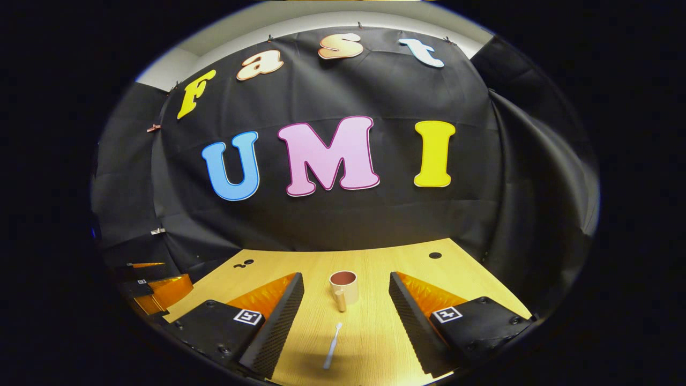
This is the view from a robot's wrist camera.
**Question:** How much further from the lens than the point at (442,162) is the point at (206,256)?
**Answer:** 106 millimeters.

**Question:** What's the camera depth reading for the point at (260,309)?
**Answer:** 78 millimeters.

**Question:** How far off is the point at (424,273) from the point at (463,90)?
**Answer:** 925 millimeters.

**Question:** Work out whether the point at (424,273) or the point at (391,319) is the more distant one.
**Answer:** The point at (424,273).

